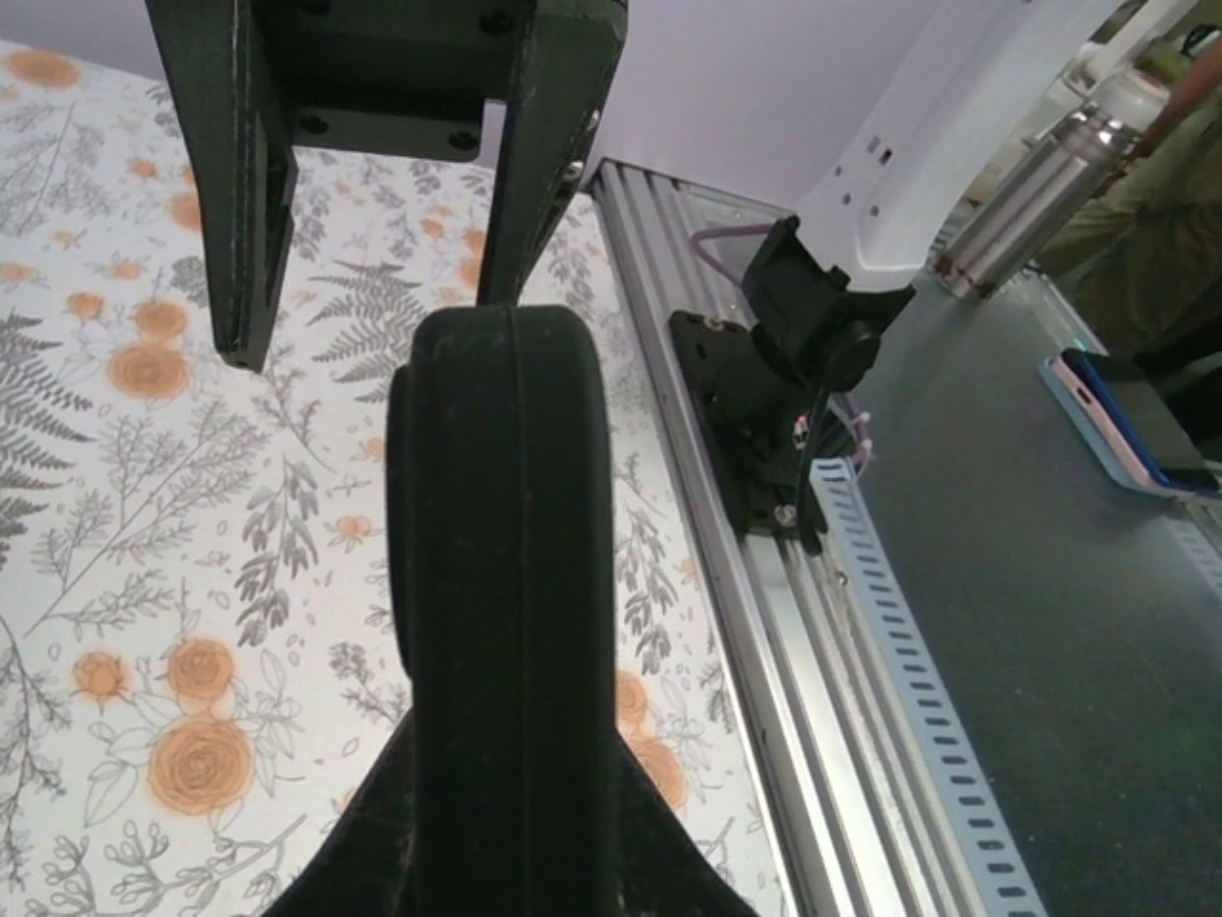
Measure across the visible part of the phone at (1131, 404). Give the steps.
Actual span ≈ 15.1 cm
Edge pixels: (1093, 353), (1198, 492)
Span in the image = √((1198 - 1093)² + (492 - 353)²) = 174 px
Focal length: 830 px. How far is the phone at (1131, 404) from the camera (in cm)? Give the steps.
Depth = focal length × actual span / span in the image = 830 × 15.1 / 174 = 72.0 cm
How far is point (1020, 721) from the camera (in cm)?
49.5
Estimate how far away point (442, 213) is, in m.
0.629
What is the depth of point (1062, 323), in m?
0.895
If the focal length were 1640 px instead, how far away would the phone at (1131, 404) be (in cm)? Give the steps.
Depth = focal length × actual span / span in the image = 1640 × 15.1 / 174 = 142.3 cm
